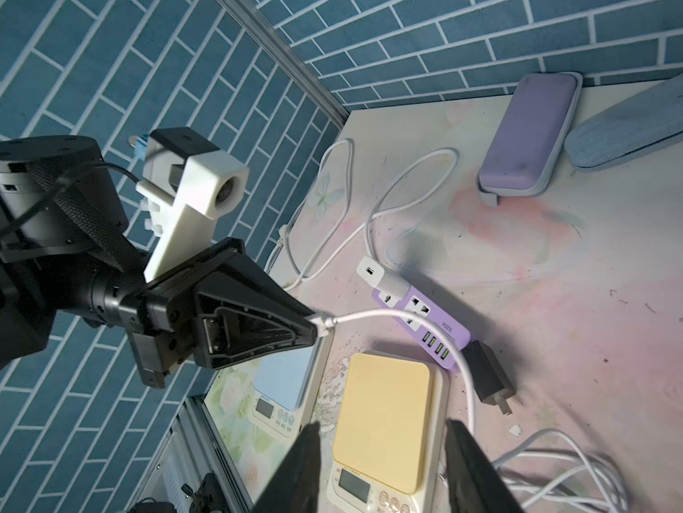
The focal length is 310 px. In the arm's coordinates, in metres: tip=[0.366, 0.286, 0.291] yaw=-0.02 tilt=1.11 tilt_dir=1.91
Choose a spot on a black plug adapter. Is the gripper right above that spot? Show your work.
Black plug adapter: at (495, 387)
Spot straight below the gripper: (549, 447)
Gap right in the image ≈ -0.029 m
Gap up in the image ≈ 0.046 m
Image right, in the arm's axes = (cos(yaw), sin(yaw)) = (cos(-0.02), sin(-0.02)) = (1.000, -0.020)
Image up, in the arm's axes = (-sin(yaw), cos(yaw)) = (0.020, 1.000)
Move = gap right × image right + gap up × image up = -0.029 × (1.000, -0.020) + 0.046 × (0.020, 1.000) = (-0.028, 0.047) m
New position = tip + move = (0.366, 0.286) + (-0.028, 0.047) = (0.338, 0.333) m
Distance to move = √((-0.028)² + 0.047²) = 0.055 m
Lined up (within 0.02 m)? 0.055 ≥ 0.02, so no
